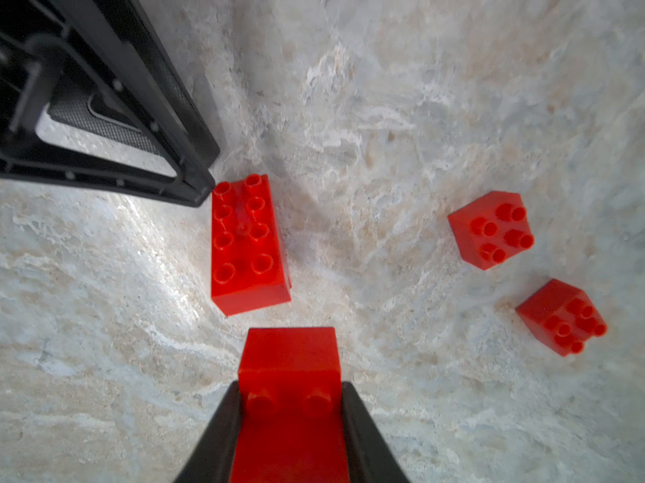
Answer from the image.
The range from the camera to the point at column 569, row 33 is 16.2 centimeters.
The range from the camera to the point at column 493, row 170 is 17.5 centimeters.
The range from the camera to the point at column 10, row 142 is 7.8 centimeters.
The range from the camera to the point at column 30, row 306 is 15.6 centimeters.
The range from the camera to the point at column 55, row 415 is 17.5 centimeters.
